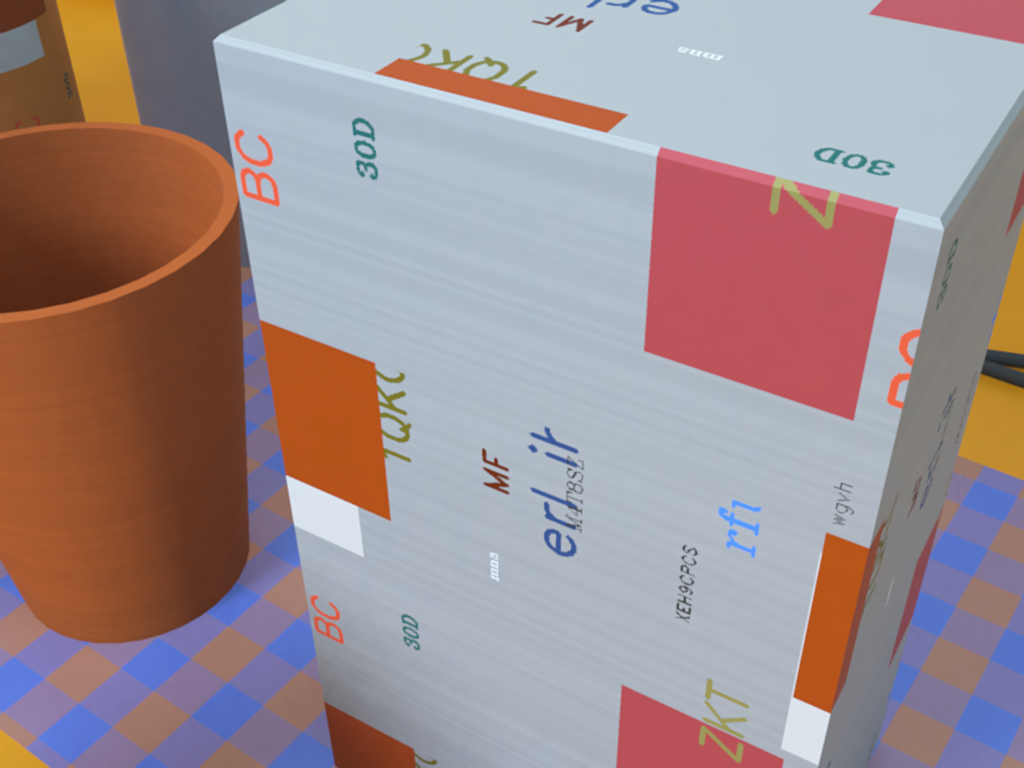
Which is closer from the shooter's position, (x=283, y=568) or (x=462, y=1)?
(x=462, y=1)

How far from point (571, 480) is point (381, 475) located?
3.7 centimetres

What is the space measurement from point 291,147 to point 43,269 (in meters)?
0.150

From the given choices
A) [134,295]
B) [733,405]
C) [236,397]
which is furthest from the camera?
[236,397]

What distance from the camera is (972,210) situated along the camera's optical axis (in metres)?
0.135

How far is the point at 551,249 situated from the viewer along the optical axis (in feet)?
0.495

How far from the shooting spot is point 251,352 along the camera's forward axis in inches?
14.86

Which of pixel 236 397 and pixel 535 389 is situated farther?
pixel 236 397

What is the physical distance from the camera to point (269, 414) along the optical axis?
354 mm

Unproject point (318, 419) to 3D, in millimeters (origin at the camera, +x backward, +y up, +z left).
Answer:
(-196, -6, 31)

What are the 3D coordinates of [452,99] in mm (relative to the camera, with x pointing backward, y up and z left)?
(-147, 34, 7)

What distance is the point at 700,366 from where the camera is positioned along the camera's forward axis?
5.84 inches

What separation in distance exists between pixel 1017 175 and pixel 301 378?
0.107m

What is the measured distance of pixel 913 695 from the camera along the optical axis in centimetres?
27.4

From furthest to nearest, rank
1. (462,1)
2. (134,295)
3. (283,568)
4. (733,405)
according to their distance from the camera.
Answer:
(283,568) → (134,295) → (462,1) → (733,405)

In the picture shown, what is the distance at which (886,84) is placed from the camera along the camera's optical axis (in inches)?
5.80

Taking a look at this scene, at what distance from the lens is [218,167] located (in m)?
0.262

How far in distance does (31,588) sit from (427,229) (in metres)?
0.168

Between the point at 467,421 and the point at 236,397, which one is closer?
the point at 467,421

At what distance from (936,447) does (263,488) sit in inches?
7.78

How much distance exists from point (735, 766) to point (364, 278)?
9.2 centimetres

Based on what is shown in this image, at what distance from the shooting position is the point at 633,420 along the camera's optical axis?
15.9cm

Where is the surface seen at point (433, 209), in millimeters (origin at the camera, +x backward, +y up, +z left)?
(-158, 22, 10)
